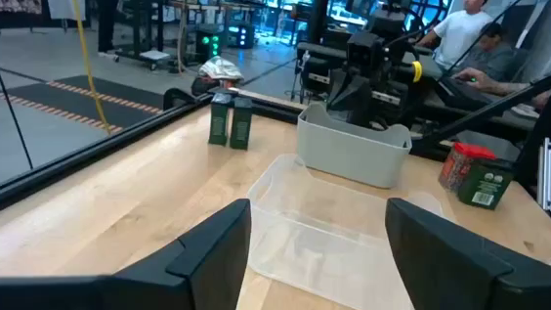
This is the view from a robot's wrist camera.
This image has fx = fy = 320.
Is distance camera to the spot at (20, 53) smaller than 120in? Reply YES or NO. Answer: NO.
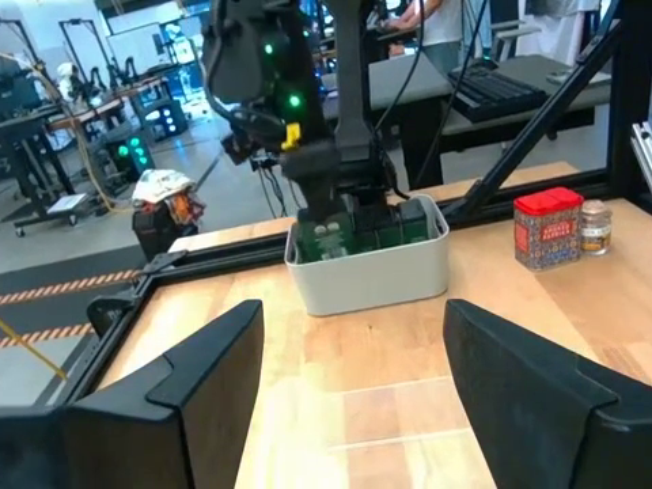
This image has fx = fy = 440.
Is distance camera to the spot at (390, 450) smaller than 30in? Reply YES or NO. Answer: YES.
